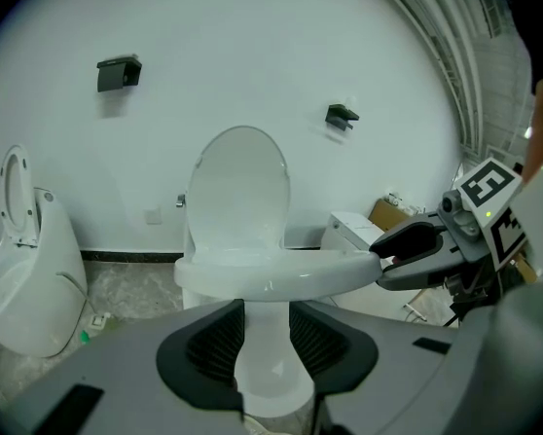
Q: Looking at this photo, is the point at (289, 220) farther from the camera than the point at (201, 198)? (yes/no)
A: Yes
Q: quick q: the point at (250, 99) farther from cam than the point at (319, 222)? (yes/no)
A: No
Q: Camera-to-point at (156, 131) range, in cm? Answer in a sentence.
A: I'd estimate 50.9 centimetres.
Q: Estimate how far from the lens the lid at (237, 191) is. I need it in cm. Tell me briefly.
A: Around 46.5 centimetres.
